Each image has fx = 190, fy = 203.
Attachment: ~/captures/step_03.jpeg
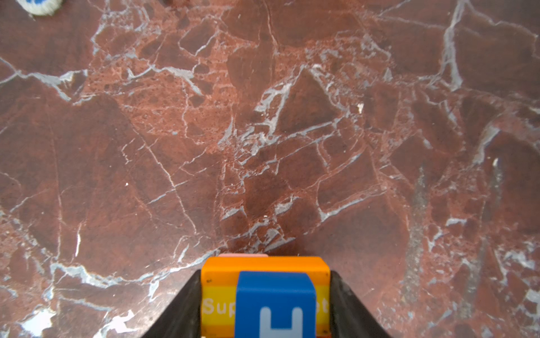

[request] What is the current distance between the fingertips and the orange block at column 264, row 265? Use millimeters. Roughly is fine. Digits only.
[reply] 10
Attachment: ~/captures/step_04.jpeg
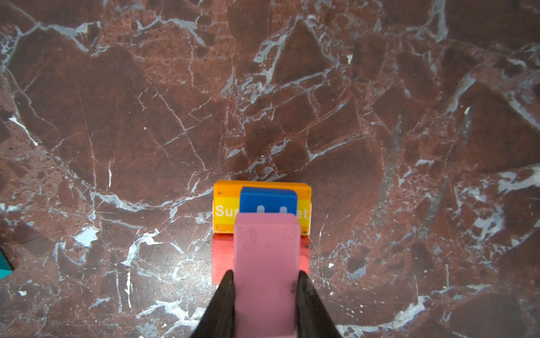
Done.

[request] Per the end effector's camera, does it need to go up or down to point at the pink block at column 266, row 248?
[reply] up
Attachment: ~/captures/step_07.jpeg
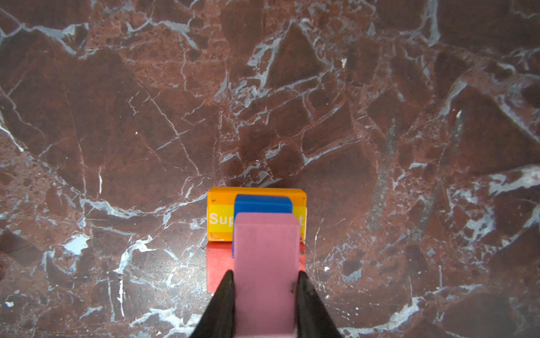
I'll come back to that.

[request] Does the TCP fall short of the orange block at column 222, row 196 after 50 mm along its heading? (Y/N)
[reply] N
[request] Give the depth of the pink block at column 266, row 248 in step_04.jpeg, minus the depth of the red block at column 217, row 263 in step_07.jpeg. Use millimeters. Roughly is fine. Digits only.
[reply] -34
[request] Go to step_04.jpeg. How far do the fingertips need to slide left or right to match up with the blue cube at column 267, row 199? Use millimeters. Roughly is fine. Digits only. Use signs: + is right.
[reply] 3
